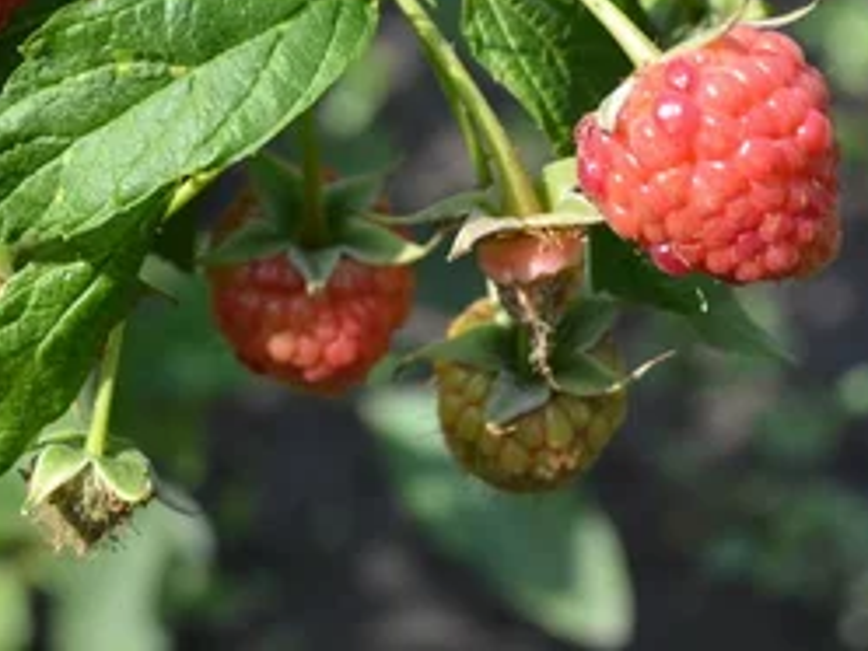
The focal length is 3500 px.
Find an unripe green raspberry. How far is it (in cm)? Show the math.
Position in the image: (523, 435)
Edges: (435, 383), (596, 456)
Size in pixels = √((596 − 435)² + (456 − 383)²) = 177 px
Physical size ≈ 1.5 cm
Depth = focal length × physical size / size in pixels = 3500 × 1.5 / 177 = 29.7 cm
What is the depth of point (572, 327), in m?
0.29
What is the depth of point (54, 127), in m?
0.26
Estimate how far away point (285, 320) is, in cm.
29.7
